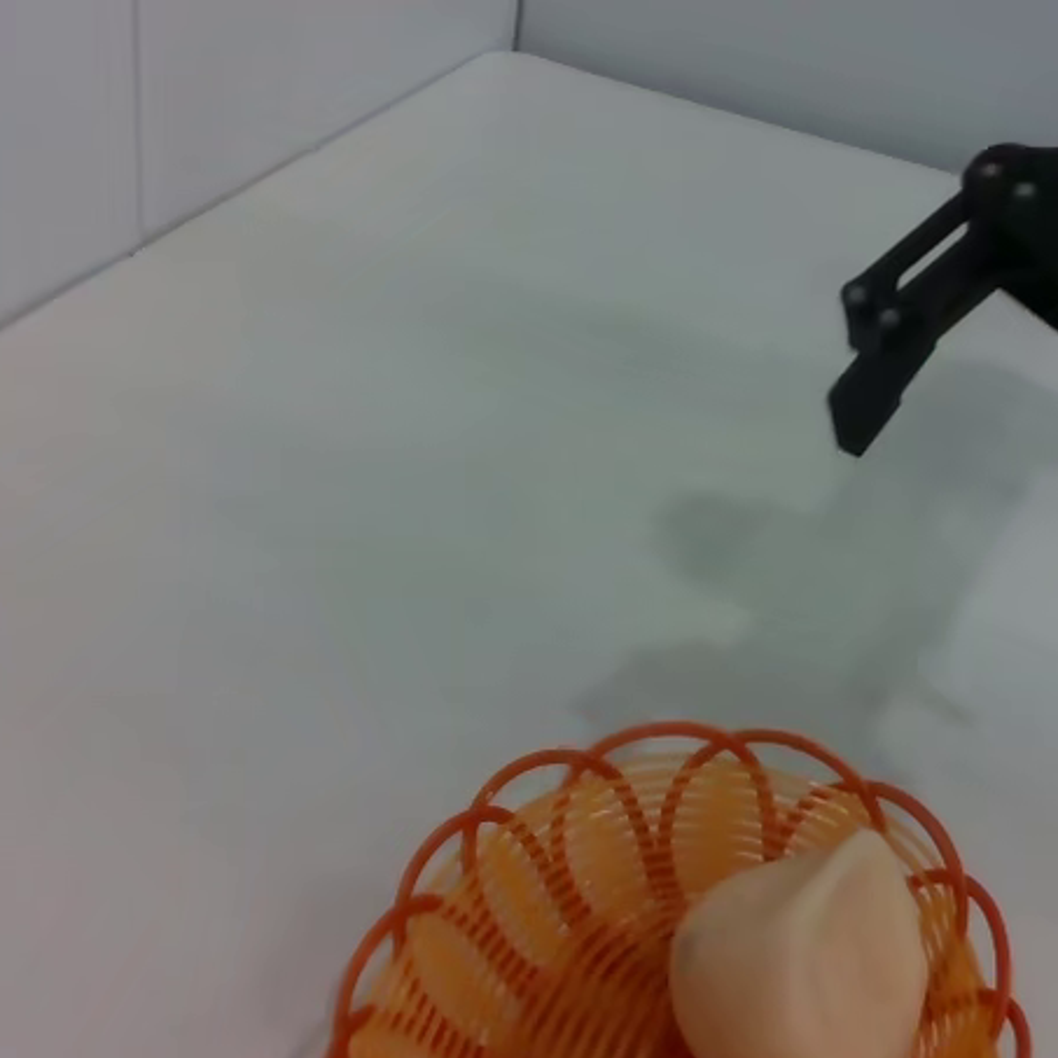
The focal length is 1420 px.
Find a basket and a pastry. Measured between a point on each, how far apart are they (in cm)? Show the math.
Basket: at (571, 937), depth ≈ 33.1 cm
Pastry: at (799, 972), depth ≈ 28.0 cm
Gap across the image ≈ 4.6 cm
Depth gap = 33.1 − 28.0 = 5.1 cm
Distance = √(gap across the image² + depth gap²) = √(4.6² + 5.1²) = 6.9 cm
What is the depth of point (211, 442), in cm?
50.4
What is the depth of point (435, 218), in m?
0.677
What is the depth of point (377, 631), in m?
0.438
